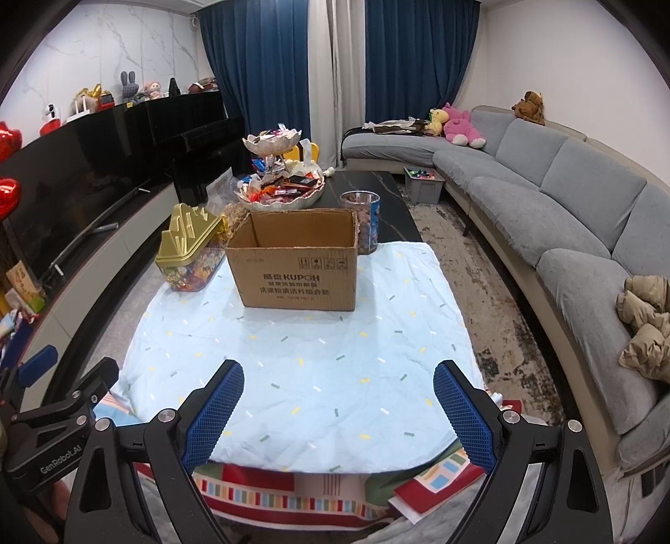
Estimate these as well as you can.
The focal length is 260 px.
1. If you measured straight from the spot at [234, 351] to the spot at [138, 302] with a ruler, what would you get? No need to be exact. Tell me briefly.
About 1.18 m.
2. Can you see whether the spot at [420, 347] or the spot at [138, 302] is farther from the camera? Answer in a sentence.
The spot at [138, 302] is the more distant one.
3. Which one is deeper in the image, the spot at [243, 126] or the spot at [290, 478]? Answer in a sentence.
The spot at [243, 126] is more distant.
